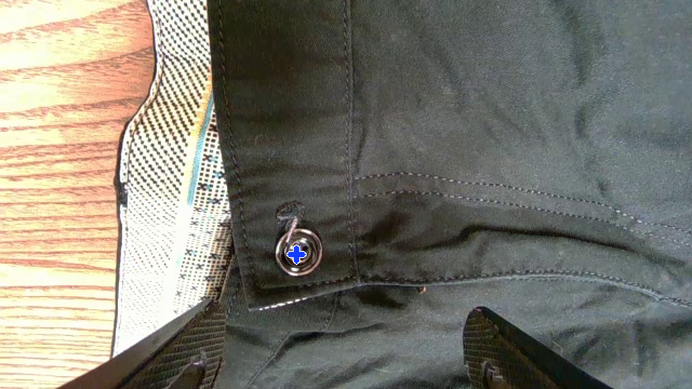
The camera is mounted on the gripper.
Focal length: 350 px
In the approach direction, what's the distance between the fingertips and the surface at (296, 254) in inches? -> 1.7 inches along the approach axis.
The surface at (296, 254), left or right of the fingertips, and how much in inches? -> Should be 0.7 inches to the left.
